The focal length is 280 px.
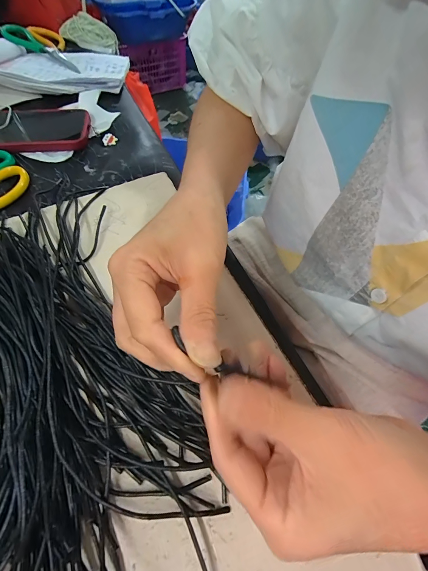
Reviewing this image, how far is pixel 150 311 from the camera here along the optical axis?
0.493 ft

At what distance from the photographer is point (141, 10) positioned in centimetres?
144.9

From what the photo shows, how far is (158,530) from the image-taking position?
0.183 m

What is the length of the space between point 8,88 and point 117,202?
330mm

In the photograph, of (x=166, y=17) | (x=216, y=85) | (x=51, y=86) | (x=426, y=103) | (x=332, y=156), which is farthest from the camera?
(x=166, y=17)

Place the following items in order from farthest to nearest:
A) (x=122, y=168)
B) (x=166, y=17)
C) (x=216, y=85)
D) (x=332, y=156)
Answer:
(x=166, y=17)
(x=122, y=168)
(x=216, y=85)
(x=332, y=156)

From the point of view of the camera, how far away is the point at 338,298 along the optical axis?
279mm

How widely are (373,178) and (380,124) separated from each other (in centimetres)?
3.7

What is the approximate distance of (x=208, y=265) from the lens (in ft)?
0.524

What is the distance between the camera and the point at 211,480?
0.642ft

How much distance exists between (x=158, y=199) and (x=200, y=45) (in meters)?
0.150

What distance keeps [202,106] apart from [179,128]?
5.566ft

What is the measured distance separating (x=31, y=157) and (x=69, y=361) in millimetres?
314

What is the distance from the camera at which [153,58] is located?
1848 mm

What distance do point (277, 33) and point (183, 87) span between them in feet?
7.277

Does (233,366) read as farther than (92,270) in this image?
No

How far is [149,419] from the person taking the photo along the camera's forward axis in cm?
20.4

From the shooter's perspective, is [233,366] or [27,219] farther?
[27,219]

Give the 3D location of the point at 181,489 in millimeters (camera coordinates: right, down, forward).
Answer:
(-21, 131, 191)

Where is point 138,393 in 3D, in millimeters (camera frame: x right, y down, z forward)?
(-55, 78, 210)

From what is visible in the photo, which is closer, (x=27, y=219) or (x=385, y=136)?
(x=385, y=136)

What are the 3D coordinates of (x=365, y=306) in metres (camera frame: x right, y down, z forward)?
(0.134, 0.018, 0.260)

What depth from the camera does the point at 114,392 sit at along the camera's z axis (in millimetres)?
211
